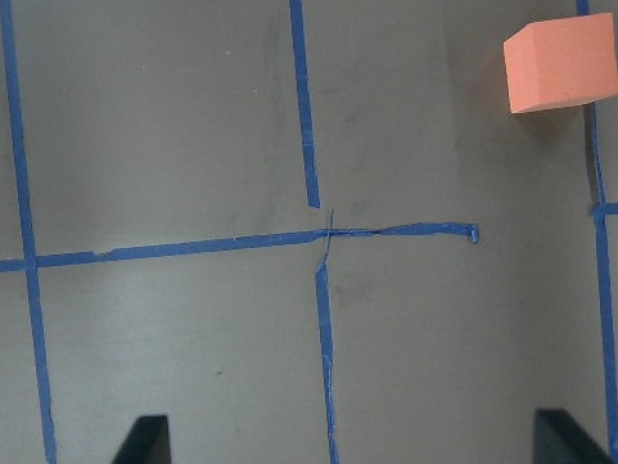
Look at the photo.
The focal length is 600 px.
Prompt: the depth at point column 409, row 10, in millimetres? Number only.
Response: 490

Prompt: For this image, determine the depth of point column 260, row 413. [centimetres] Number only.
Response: 51.6

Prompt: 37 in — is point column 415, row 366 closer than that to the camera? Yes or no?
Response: yes

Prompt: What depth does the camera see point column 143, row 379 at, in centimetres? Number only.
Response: 51.3

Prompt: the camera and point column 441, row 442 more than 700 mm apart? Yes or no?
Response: no

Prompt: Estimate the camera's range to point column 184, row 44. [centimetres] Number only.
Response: 49.2

